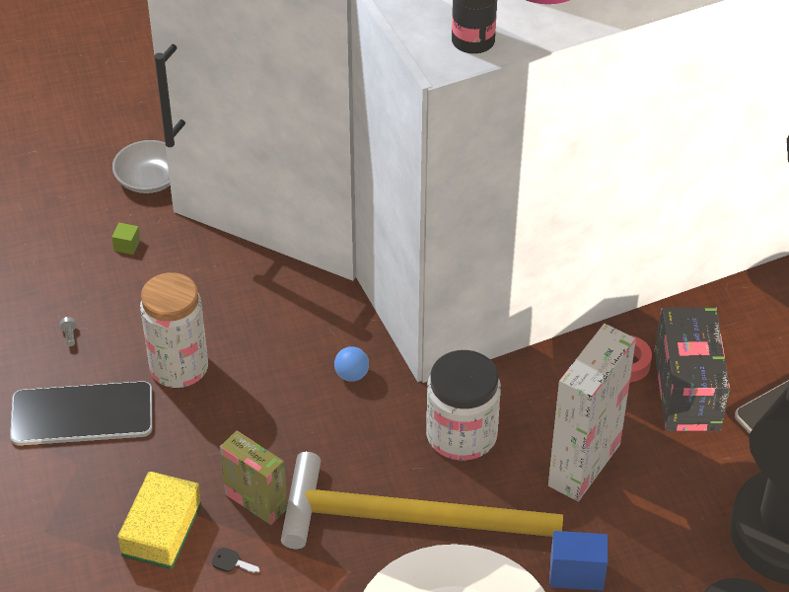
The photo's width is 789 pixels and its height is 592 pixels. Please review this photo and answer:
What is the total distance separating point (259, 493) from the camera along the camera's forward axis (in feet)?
6.587

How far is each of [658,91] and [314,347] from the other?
0.512 metres

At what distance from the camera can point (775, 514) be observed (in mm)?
1965

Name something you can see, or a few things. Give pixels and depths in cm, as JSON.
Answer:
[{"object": "bowl", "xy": [142, 167], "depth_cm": 239.7}, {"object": "hammer", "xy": [396, 509], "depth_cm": 202.4}]

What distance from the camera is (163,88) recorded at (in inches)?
83.95

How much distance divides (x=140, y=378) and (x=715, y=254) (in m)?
0.690

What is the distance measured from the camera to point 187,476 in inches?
81.97

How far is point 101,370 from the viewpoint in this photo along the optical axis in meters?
2.182

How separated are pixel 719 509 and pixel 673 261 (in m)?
0.315

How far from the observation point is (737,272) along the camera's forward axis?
2.284m

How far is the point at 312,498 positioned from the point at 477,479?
0.614 ft

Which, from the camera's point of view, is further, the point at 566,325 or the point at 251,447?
the point at 566,325

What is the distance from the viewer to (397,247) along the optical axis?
2076 millimetres

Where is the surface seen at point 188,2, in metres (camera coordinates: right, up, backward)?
(-0.225, 0.320, -2.065)

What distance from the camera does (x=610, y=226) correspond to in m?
2.111

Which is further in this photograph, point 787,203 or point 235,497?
point 787,203

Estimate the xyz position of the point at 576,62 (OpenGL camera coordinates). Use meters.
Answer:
(0.182, 0.234, -1.895)

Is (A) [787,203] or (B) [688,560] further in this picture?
(A) [787,203]
